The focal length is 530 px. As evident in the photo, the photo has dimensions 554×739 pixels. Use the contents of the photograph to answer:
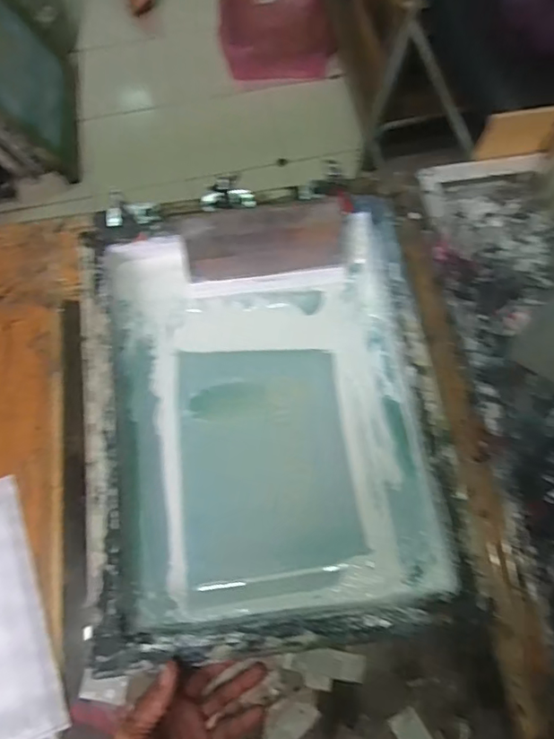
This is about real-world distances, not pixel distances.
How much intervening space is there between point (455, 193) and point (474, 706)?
0.568 m

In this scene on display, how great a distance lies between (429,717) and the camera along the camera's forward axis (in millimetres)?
494

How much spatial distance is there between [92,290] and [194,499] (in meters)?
0.253

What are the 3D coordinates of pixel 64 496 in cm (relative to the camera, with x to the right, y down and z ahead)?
(-22.8, 13.7, 57.4)

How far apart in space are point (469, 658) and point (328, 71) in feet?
6.362

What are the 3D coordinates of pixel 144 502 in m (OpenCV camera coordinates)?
(-0.134, 0.135, 0.540)

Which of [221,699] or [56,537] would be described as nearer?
[221,699]

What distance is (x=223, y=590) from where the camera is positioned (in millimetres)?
511

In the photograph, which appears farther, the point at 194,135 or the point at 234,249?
the point at 194,135

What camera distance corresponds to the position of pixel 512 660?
50.2 cm

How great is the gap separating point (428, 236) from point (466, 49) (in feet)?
1.593

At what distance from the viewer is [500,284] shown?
636 mm

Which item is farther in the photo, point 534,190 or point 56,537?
point 534,190

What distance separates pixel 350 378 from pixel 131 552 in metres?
0.288

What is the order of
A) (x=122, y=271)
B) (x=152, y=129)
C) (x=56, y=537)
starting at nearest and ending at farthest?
1. (x=56, y=537)
2. (x=122, y=271)
3. (x=152, y=129)

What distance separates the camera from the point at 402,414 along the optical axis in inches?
22.25

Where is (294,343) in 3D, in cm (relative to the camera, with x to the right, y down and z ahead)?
(2.0, -2.9, 60.8)

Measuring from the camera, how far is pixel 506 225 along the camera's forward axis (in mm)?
657

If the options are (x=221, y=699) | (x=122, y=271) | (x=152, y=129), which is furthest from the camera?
(x=152, y=129)

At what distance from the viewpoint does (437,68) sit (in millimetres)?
971

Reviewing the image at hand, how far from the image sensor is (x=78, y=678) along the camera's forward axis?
517mm

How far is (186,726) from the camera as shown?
0.468 metres

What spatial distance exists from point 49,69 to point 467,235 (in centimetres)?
156.4
